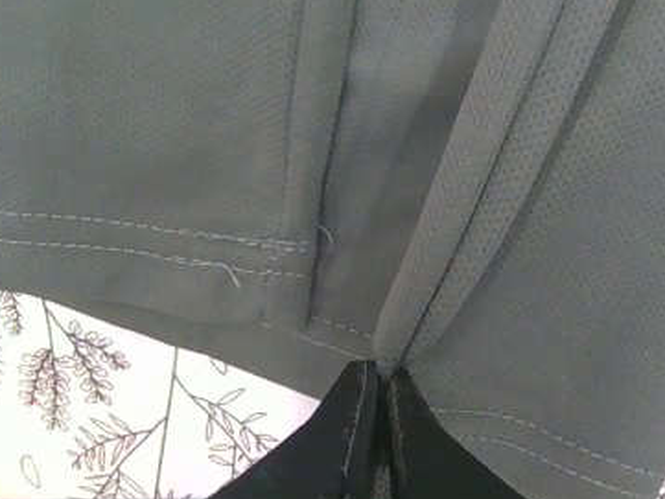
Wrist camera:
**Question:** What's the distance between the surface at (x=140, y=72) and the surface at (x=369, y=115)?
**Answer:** 4.9 cm

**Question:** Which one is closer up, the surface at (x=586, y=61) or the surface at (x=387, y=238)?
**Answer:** the surface at (x=586, y=61)

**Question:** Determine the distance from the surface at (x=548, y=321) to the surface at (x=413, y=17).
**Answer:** 7.0 cm

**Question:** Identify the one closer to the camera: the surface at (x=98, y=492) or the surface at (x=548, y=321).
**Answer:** the surface at (x=548, y=321)

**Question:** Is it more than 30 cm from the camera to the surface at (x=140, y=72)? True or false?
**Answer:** false

